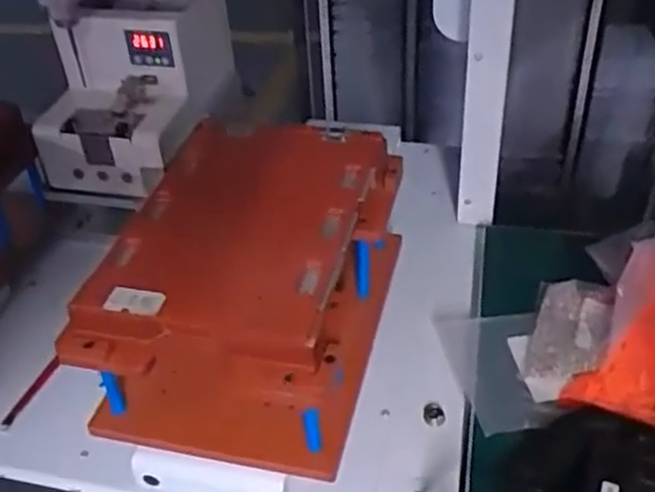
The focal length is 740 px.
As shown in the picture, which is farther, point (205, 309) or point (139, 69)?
point (139, 69)

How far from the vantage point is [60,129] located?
65.9 centimetres

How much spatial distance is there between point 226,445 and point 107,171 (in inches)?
11.22

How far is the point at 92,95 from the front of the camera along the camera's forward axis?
716 mm

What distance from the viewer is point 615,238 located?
70.8 cm

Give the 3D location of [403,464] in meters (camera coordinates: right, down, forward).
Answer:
(0.059, 0.169, 0.576)

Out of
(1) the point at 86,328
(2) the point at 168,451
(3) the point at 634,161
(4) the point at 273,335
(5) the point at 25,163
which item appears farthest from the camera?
(3) the point at 634,161

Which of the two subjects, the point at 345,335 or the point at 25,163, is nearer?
the point at 345,335

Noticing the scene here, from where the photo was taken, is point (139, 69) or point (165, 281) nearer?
point (165, 281)

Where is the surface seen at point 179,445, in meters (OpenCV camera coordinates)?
(-0.107, 0.144, 0.539)

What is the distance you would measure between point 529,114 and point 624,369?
0.977 m

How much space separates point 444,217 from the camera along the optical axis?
0.808 m

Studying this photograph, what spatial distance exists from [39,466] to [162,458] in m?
0.109

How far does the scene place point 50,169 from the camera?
27.17 inches

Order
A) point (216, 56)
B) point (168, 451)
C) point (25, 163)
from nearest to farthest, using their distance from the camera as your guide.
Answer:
point (168, 451) → point (25, 163) → point (216, 56)

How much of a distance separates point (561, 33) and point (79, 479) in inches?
43.75

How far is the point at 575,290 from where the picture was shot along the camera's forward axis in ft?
2.144

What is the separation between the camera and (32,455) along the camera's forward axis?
1.937 feet

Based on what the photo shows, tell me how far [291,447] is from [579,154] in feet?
3.760

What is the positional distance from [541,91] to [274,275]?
107.7 centimetres

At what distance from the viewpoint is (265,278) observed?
49.2 centimetres

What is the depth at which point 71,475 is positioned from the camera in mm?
579

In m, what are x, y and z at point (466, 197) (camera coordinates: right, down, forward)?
(0.146, -0.050, 0.777)
